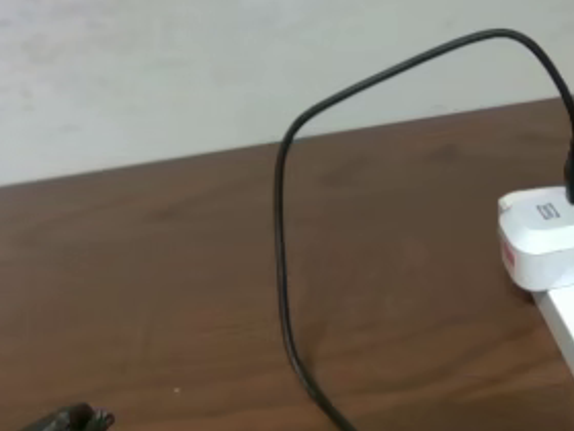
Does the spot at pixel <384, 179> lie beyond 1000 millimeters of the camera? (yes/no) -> No
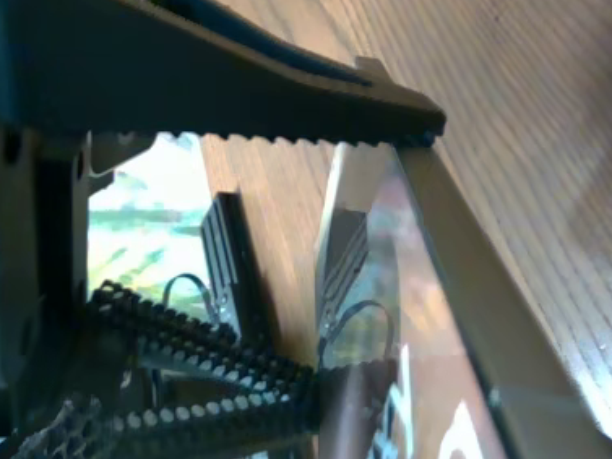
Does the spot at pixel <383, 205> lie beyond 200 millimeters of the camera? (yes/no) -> No
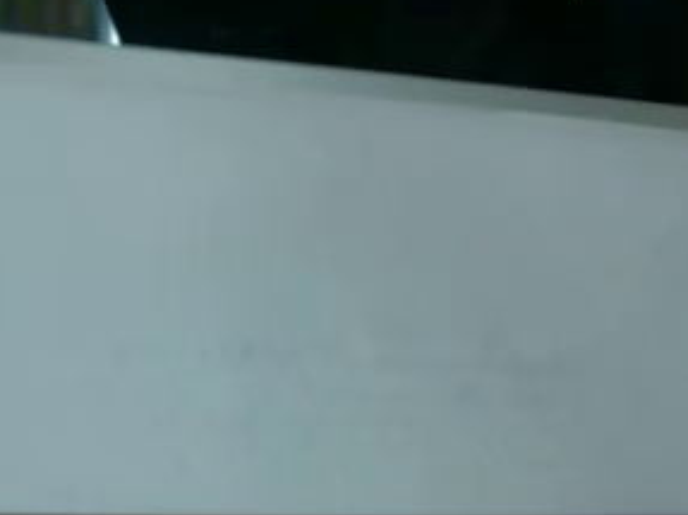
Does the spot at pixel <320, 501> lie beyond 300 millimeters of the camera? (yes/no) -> Yes
